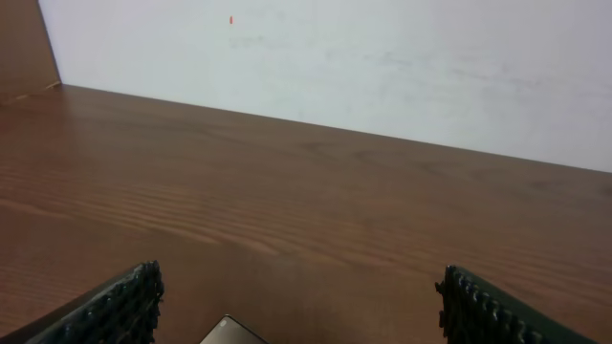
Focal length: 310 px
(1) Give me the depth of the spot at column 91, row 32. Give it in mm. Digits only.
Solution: 566
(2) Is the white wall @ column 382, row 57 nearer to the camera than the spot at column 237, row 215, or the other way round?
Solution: spot at column 237, row 215
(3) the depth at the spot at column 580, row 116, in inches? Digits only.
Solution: 22.3
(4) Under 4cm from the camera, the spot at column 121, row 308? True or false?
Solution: False
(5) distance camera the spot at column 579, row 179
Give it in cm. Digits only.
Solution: 57.5
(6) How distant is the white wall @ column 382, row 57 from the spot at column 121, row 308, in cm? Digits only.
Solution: 55.2
